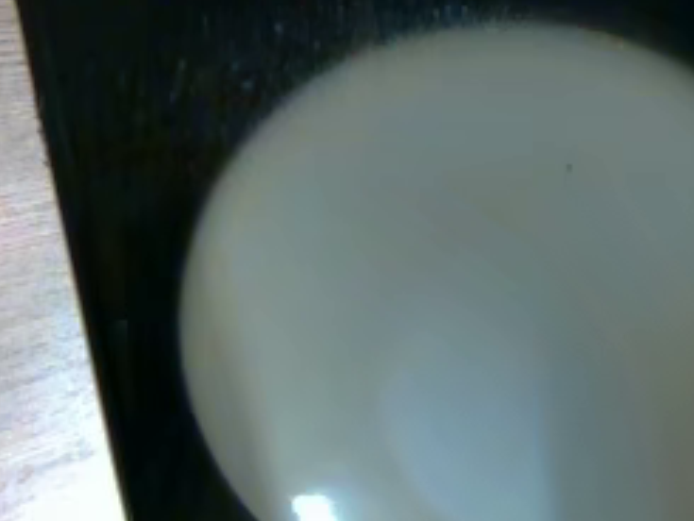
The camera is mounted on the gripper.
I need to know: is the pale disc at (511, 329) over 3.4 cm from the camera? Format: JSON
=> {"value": true}
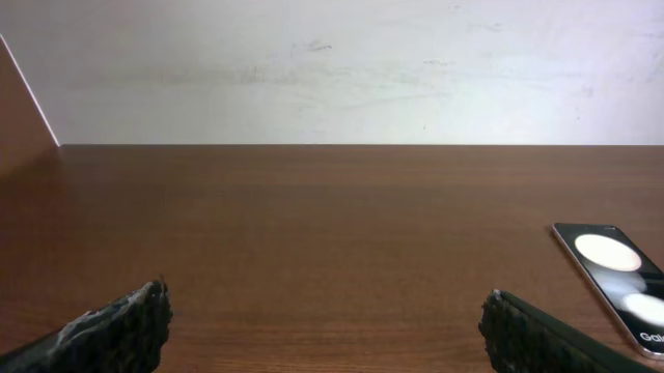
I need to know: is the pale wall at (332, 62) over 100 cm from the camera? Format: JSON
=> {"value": false}
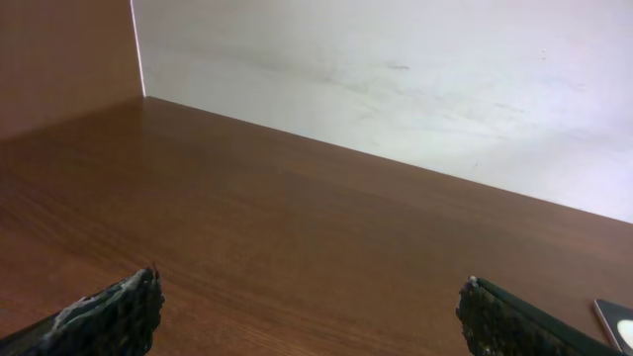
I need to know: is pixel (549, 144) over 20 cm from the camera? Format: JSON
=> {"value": true}
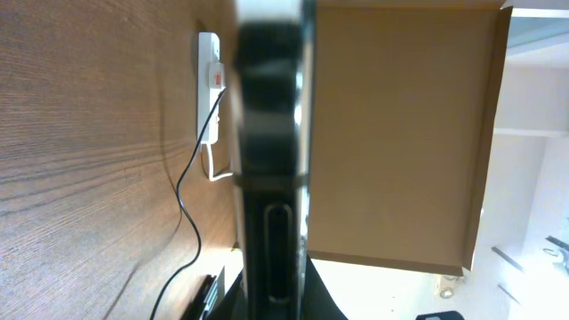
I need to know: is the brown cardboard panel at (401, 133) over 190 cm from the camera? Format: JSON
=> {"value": false}
